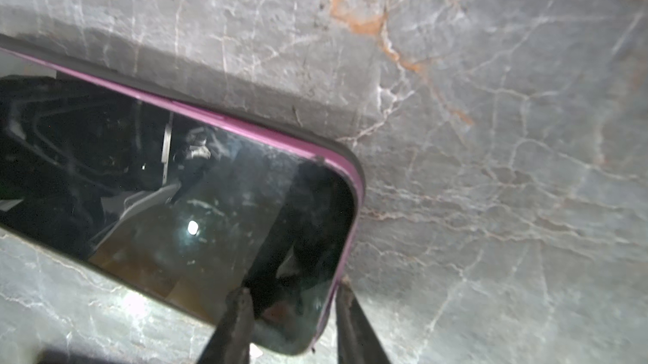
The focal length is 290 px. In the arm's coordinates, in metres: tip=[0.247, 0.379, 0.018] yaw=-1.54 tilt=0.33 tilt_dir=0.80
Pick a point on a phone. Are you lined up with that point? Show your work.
Phone: pixel (155, 182)
Spot straight below the gripper: (290, 301)
Gap right in the image ≈ -0.045 m
Gap up in the image ≈ 0.036 m
Image right, in the arm's axes = (cos(yaw), sin(yaw)) = (cos(-1.54), sin(-1.54)) = (0.031, -1.000)
Image up, in the arm's axes = (-sin(yaw), cos(yaw)) = (1.000, 0.031)
Move = gap right * image right + gap up * image up = -0.045 * (0.031, -1.000) + 0.036 * (1.000, 0.031) = (0.035, 0.046) m
New position = tip + move = (0.247, 0.379) + (0.035, 0.046) = (0.282, 0.425) m
Distance to move = sqrt(0.035^2 + 0.046^2) = 0.058 m
Lined up (within 0.02 m)? 0.058 >= 0.02, so no
